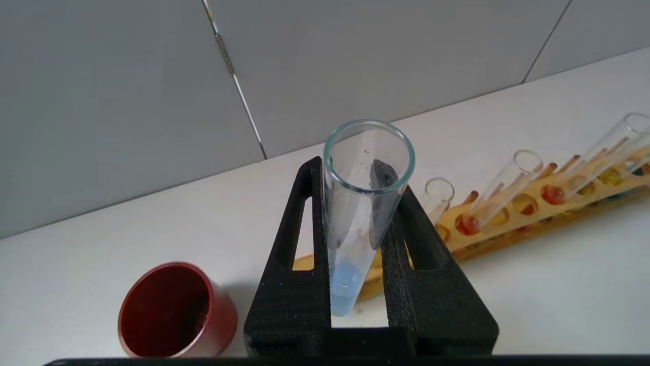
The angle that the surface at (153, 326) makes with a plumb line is 6°.
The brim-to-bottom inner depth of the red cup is 9.3cm.
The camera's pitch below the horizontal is 58°.
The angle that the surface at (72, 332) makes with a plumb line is 90°.
